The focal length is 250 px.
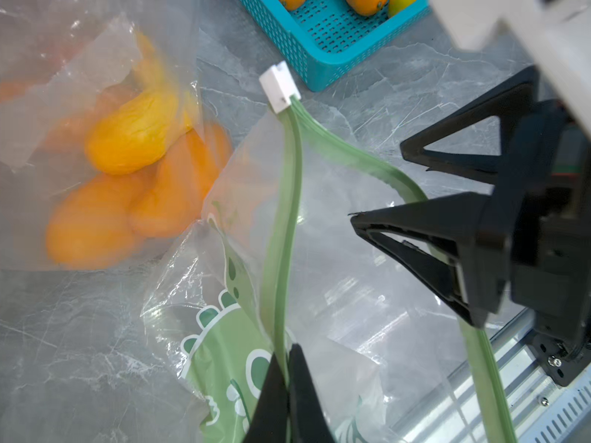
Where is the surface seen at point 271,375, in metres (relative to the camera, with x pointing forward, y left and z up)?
(0.078, 0.008, -0.045)

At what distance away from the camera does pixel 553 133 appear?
100mm

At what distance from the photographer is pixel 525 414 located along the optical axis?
33.6cm

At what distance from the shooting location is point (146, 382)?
0.292 metres

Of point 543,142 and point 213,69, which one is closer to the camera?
point 543,142

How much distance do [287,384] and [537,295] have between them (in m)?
0.097

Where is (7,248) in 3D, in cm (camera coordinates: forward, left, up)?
(29.6, 35.4, -3.1)

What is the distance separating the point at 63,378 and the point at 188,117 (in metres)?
0.316

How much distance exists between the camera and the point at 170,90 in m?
0.247

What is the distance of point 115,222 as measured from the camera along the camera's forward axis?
235 mm

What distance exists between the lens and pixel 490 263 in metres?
0.089

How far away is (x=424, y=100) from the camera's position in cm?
39.5

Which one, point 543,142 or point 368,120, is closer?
point 543,142

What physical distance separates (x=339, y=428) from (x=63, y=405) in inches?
12.66

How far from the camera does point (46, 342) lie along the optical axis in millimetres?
287

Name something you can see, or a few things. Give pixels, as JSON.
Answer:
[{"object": "white slider", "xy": [280, 87]}]

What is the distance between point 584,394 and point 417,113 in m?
0.430
